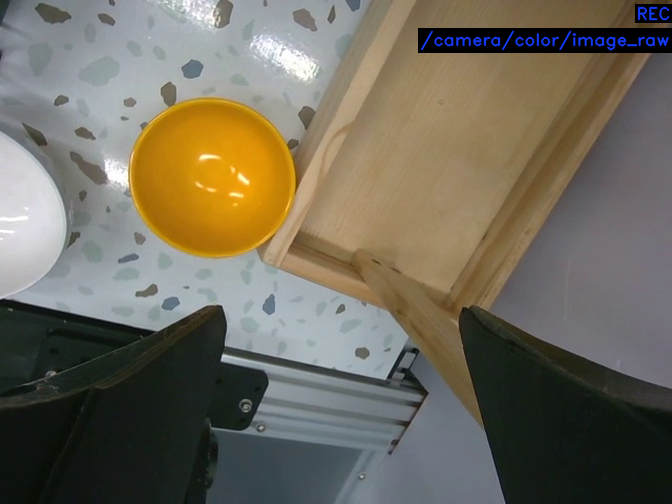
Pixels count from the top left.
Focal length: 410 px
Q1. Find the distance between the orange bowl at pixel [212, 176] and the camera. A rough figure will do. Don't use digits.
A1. Thirty-two centimetres.

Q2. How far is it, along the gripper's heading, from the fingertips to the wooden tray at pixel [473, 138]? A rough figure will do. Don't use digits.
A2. Twenty-six centimetres.

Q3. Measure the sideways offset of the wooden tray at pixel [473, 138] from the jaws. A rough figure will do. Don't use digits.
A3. Right twelve centimetres.

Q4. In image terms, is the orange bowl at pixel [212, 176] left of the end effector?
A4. Yes.

